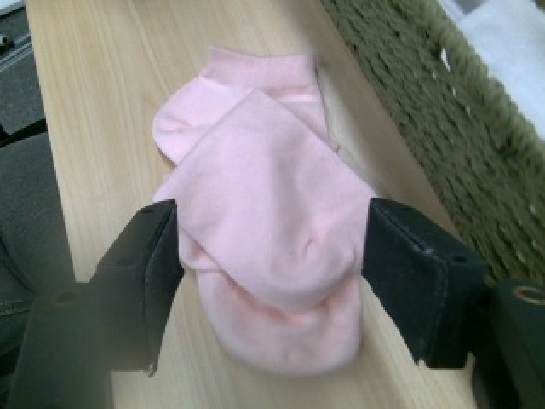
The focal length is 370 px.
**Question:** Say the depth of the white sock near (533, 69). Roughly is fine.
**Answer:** About 16 cm from the camera.

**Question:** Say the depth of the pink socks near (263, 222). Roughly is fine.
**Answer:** About 17 cm from the camera.

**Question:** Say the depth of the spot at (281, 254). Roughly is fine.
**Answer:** About 17 cm from the camera.

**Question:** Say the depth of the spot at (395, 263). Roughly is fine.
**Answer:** About 9 cm from the camera.

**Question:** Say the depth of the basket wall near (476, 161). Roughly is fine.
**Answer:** About 13 cm from the camera.

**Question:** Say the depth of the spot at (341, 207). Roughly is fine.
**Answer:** About 18 cm from the camera.

